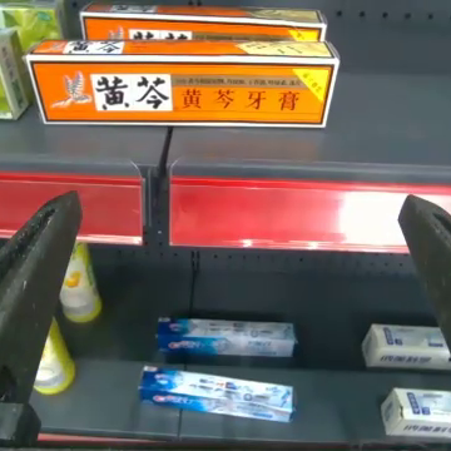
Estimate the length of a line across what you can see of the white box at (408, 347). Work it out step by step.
Physical span ≈ 6.0 cm
Edges: (408, 367), (410, 327)
Span in pixels = √((410 - 408)² + (367 - 327)²) = 40 px
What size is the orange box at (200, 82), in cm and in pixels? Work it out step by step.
Physical span ≈ 18.9 cm
Edges: (32, 81), (333, 84)
Span in pixels = √((333 - 32)² + (84 - 81)²) = 301 px
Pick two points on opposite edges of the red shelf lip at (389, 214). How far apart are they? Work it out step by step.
Physical span ≈ 4.2 cm
Edges: (388, 251), (390, 184)
Span in pixels = √((390 - 388)² + (251 - 184)²) = 67 px
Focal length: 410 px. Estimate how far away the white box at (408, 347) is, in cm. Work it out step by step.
Distance from the camera = focal length · physical span / span in pixels = 410 · 6.0 / 40 = 61.5 cm
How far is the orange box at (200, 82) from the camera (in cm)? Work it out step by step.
Distance from the camera = focal length · physical span / span in pixels = 410 · 18.9 / 301 = 25.7 cm
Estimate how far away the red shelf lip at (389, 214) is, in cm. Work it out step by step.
Distance from the camera = focal length · physical span / span in pixels = 410 · 4.2 / 67 = 25.7 cm
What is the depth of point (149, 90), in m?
0.260
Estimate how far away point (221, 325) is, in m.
0.620
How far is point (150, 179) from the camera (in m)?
0.244
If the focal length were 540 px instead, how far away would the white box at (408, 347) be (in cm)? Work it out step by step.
Distance from the camera = focal length · physical span / span in pixels = 540 · 6.0 / 40 = 81.0 cm
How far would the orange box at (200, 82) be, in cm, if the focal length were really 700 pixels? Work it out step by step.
Distance from the camera = focal length · physical span / span in pixels = 700 · 18.9 / 301 = 44.0 cm
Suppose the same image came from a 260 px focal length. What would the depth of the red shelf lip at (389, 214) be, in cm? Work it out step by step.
Distance from the camera = focal length · physical span / span in pixels = 260 · 4.2 / 67 = 16.3 cm
